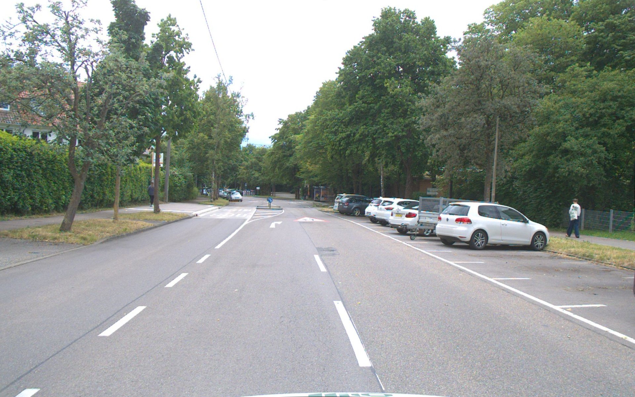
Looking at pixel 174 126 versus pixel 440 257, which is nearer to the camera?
pixel 440 257

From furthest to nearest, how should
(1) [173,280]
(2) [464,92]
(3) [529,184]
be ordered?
1. (3) [529,184]
2. (2) [464,92]
3. (1) [173,280]

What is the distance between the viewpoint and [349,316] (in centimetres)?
679

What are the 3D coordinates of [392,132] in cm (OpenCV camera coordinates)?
(467, -402, 3586)

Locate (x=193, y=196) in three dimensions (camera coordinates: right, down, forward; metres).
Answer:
(-16.34, 0.13, 67.83)

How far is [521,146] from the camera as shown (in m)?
31.9

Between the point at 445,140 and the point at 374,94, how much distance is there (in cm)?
1366

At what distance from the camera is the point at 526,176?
31.4m

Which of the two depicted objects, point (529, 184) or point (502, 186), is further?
point (502, 186)

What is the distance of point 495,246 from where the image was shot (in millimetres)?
18619

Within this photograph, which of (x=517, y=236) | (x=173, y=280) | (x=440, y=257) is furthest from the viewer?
(x=517, y=236)

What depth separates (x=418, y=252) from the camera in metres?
15.0

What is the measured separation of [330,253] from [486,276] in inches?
182

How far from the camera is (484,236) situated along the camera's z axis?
1723 cm

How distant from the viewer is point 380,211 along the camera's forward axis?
28.4 meters

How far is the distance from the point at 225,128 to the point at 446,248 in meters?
42.3

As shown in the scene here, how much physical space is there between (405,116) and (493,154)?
11792 millimetres

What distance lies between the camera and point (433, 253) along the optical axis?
1503 centimetres

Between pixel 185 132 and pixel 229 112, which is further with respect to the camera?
pixel 229 112

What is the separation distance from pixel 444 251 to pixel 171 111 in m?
19.3

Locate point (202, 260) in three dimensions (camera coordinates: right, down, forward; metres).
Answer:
(-2.75, 1.42, 12.29)

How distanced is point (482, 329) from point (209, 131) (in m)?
56.1

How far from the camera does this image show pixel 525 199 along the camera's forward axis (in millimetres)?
33524
